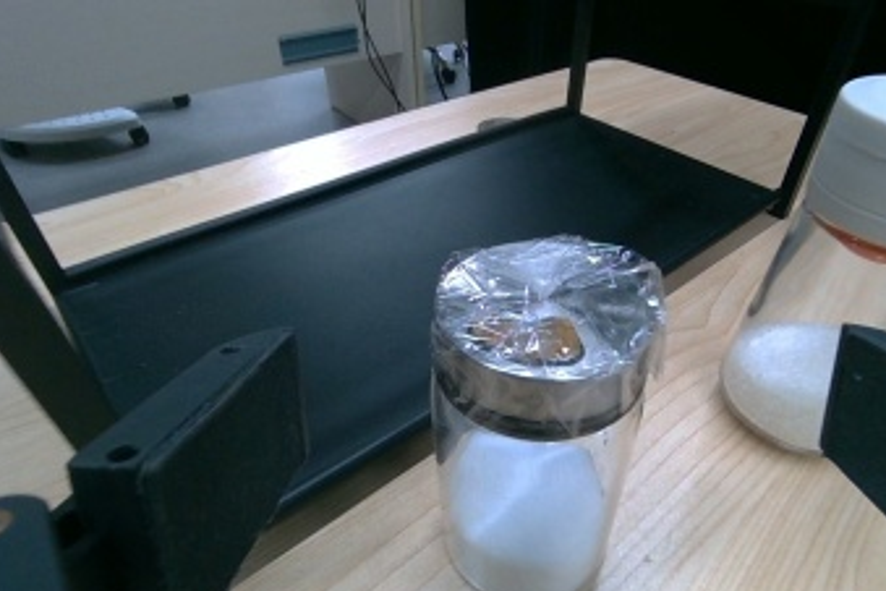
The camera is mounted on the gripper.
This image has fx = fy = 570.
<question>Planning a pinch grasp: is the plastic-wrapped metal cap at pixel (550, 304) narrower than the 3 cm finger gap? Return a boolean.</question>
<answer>False</answer>
